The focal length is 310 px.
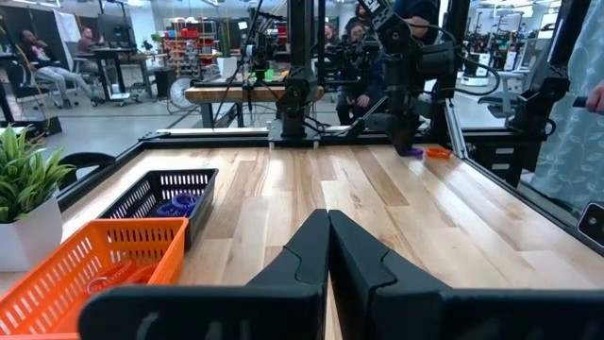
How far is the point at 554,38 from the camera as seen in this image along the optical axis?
69.0cm

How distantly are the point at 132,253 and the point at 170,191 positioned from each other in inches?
6.16

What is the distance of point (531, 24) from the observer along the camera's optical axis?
3277mm

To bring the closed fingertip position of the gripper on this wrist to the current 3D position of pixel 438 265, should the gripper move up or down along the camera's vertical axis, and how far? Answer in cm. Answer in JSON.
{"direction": "down", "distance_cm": 8.9}

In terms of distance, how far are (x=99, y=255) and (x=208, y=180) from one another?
183 mm

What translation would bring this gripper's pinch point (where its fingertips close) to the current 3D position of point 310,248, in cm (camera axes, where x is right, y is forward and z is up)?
(-0.9, -3.5, 0.1)

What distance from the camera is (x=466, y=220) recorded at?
17.39 inches

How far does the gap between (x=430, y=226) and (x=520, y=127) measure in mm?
583

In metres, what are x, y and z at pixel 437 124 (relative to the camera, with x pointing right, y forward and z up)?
(0.341, 0.781, 0.125)

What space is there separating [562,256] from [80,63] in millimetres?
4689

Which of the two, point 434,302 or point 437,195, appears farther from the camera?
point 437,195

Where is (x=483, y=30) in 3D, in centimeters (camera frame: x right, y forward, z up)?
(211.9, 357.8, 168.4)

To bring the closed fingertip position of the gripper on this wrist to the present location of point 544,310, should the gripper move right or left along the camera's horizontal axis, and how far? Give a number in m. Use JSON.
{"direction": "right", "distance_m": 0.018}

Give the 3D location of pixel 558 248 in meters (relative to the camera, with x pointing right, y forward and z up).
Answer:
(0.321, 0.382, -0.096)

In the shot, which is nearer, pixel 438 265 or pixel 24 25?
pixel 438 265

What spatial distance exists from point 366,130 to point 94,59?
4039 millimetres

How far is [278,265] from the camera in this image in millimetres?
65

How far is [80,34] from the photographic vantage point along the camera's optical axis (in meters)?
3.587

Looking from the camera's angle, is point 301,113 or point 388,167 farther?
point 301,113

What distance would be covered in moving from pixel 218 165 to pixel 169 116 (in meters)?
3.223

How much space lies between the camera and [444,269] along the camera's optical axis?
34.6 centimetres

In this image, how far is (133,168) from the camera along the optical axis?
64.0 centimetres

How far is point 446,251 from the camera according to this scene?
14.86 inches

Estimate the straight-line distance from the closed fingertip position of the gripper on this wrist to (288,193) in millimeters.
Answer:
417

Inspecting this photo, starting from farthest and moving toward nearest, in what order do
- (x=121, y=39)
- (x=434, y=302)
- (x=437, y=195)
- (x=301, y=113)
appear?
(x=121, y=39), (x=301, y=113), (x=437, y=195), (x=434, y=302)

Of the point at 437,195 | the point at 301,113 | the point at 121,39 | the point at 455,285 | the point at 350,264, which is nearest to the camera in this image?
the point at 350,264

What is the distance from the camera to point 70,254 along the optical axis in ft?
1.014
